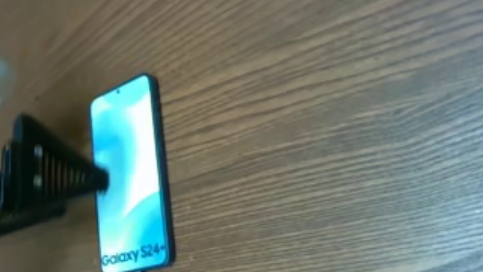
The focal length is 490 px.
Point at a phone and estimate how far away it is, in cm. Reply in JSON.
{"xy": [136, 244], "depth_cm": 38.3}
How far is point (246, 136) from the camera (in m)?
0.347
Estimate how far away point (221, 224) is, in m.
0.351
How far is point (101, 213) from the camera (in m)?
0.409
